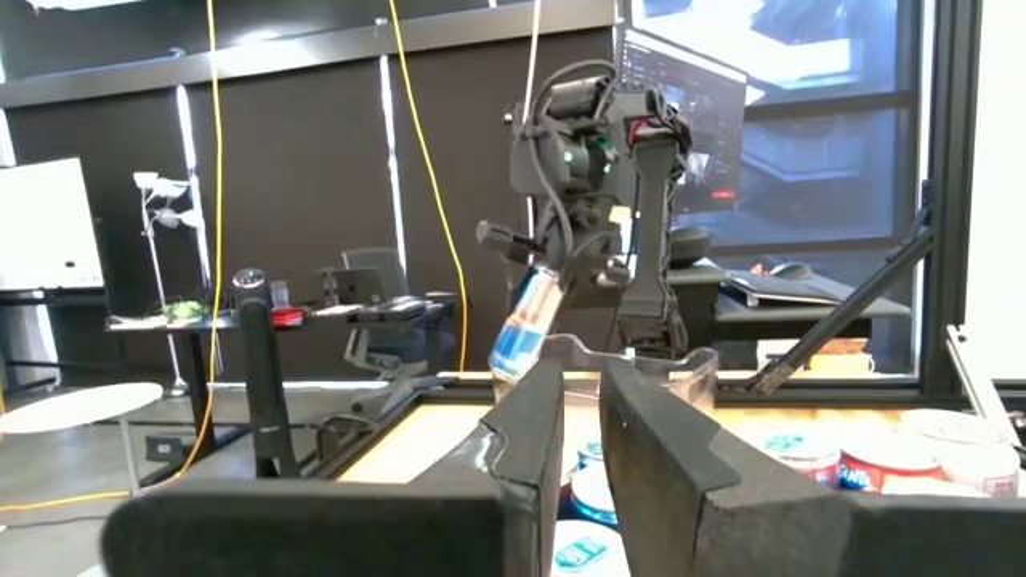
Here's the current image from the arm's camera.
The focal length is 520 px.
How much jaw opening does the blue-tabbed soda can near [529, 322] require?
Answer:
Somewhere near 4.6 centimeters.
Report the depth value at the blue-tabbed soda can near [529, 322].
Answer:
That's 54.1 centimeters.
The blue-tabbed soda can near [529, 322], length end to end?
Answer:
I make the blue-tabbed soda can near [529, 322] about 12.7 centimeters.
